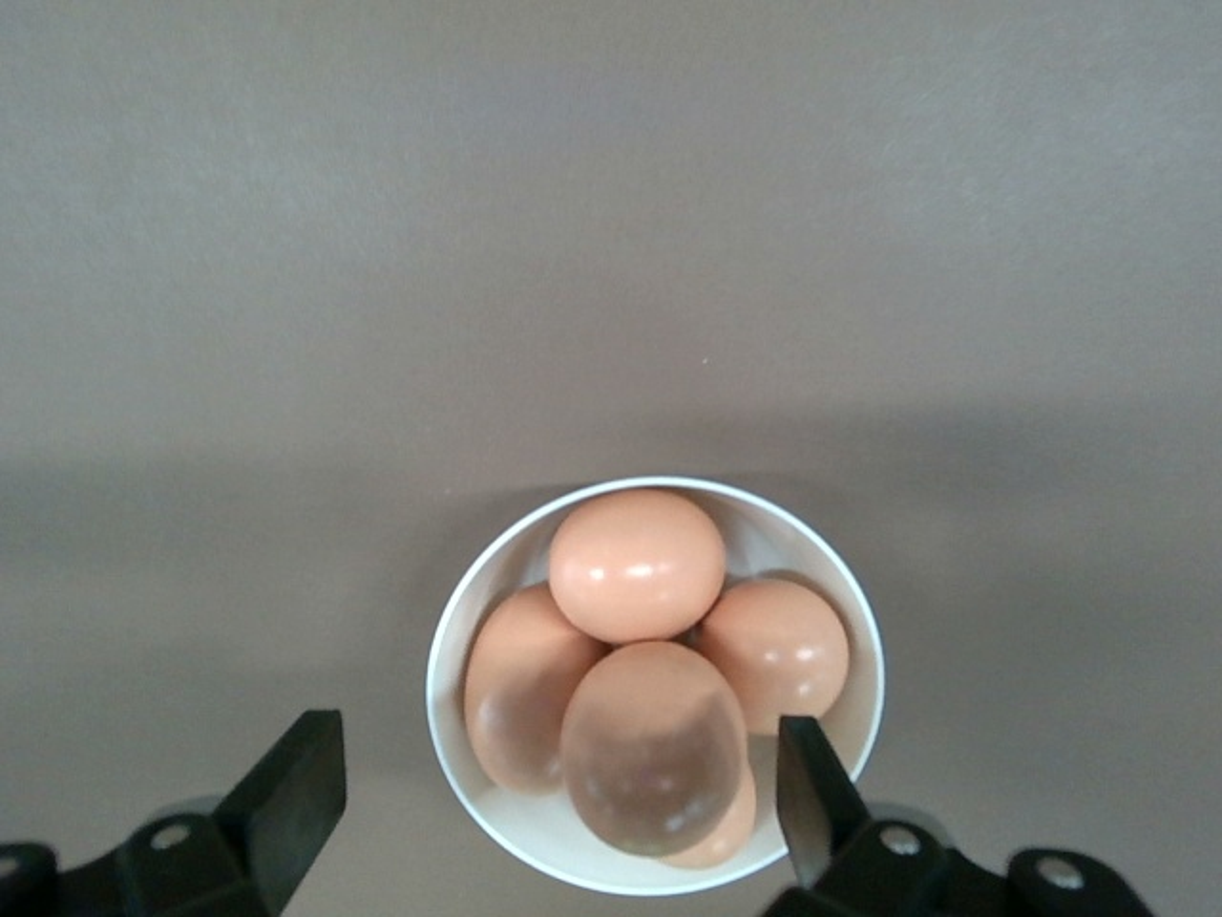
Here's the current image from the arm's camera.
(1) Is the egg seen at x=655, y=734 too wide to fit between the fingers when they open to 83 mm?
(A) Yes
(B) No
Solution: B
(2) Express, in the camera's frame, the shift needed to bring the bowl seen at x=770, y=543 to the location of the egg seen at x=655, y=734: left/right, up/down, forward/back.
(A) right: 33 mm, down: 36 mm, back: 40 mm
(B) left: 33 mm, up: 36 mm, back: 40 mm
(C) right: 33 mm, up: 36 mm, back: 40 mm
(D) left: 33 mm, down: 36 mm, back: 40 mm
Solution: D
